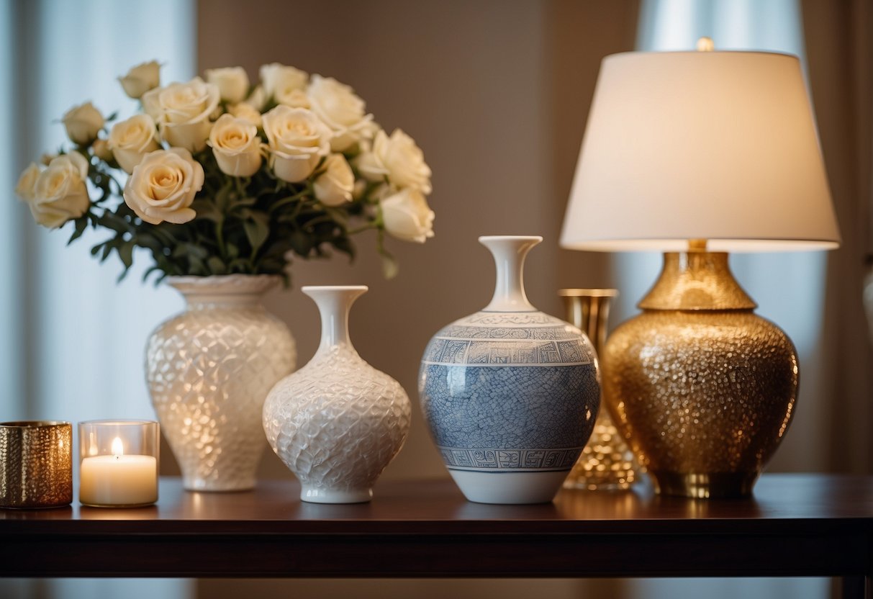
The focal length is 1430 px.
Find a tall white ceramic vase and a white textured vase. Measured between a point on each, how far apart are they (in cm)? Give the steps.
Tall white ceramic vase: pixel (217, 377), depth ~ 151.0 cm
White textured vase: pixel (337, 411), depth ~ 140.9 cm
Difference in the image plane ~ 13.7 cm
Depth difference = 151.0 - 140.9 = 10.1 cm
Total distance = sqrt(difference in the image plane**2 + depth difference**2) = sqrt(13.7**2 + 10.1**2) = 17.0 cm
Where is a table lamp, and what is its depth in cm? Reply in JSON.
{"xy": [697, 209], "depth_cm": 142.0}
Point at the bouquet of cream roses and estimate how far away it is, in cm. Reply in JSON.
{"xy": [232, 173], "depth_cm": 149.1}
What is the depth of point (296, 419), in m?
1.41
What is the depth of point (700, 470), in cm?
146.7
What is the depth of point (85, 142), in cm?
156.5
